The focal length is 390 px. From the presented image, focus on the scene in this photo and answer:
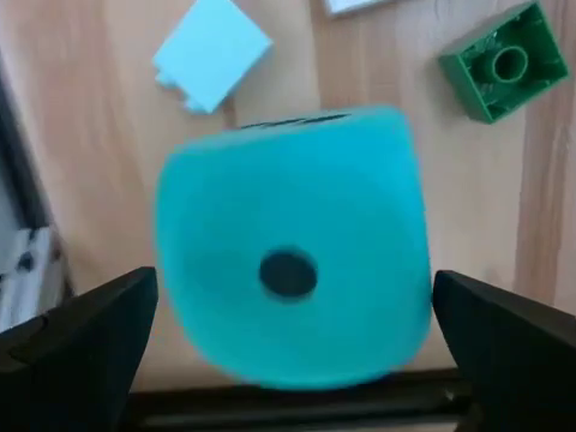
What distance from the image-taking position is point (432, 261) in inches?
7.98

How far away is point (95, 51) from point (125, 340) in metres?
0.139

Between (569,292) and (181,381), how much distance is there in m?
0.217

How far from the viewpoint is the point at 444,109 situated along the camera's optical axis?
0.587 ft

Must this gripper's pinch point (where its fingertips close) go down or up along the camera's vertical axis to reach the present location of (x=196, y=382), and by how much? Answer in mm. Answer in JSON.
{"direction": "down", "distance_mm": 80}

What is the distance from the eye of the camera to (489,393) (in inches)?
3.49

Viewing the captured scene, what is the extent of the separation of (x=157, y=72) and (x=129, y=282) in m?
0.114

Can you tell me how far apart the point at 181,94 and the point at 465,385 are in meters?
0.205

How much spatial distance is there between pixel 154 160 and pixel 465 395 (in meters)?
0.197

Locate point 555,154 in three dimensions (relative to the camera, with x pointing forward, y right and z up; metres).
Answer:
(0.186, 0.122, 0.028)

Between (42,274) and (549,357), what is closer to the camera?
(549,357)

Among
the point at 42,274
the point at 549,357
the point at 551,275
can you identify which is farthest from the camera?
the point at 551,275

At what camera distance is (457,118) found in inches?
7.09

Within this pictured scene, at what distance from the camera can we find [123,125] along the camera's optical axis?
178 millimetres

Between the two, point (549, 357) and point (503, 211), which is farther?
point (503, 211)

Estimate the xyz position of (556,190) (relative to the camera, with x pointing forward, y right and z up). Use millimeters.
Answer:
(192, 126, 12)

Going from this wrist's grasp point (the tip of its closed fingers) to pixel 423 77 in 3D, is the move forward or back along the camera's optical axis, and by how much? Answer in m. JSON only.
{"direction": "forward", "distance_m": 0.064}

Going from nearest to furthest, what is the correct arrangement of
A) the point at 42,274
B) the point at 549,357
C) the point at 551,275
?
the point at 549,357 < the point at 42,274 < the point at 551,275

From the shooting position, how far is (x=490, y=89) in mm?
163

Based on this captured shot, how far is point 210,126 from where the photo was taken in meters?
0.179

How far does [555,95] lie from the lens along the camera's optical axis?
17.8cm

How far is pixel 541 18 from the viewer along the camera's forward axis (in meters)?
0.147

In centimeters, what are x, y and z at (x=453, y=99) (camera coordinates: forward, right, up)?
(17.7, 7.2, 5.2)

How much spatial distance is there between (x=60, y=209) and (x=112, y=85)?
0.227ft

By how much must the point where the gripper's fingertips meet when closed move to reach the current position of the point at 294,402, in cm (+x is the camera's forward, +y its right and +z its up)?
(10.5, 0.1, -8.4)

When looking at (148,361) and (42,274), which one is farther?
(148,361)

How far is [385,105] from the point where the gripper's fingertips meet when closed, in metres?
0.104
